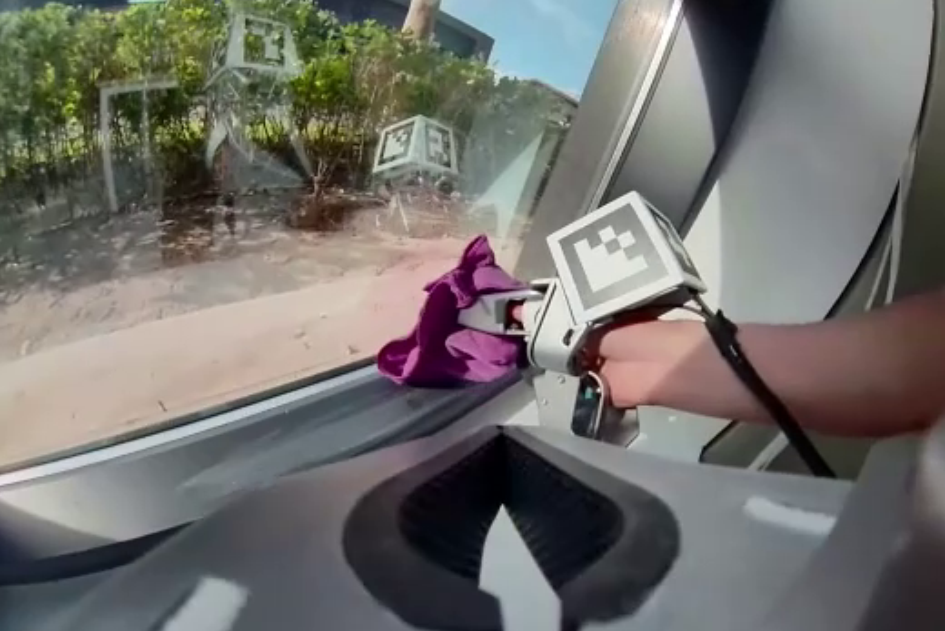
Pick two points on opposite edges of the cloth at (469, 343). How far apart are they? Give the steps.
Real size: about 10.3 cm
Edge pixels: (425, 297), (501, 376)
Apparent size = sqrt((501 - 425)^2 + (376 - 297)^2) = 110 px
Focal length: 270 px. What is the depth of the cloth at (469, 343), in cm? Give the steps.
Distance from the camera = focal length * real size / apparent size = 270 * 10.3 / 110 = 25.3 cm
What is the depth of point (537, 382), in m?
0.20
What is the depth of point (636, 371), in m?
0.16
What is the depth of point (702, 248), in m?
0.34
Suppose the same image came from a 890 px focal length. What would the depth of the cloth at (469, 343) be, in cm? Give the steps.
Distance from the camera = focal length * real size / apparent size = 890 * 10.3 / 110 = 83.3 cm
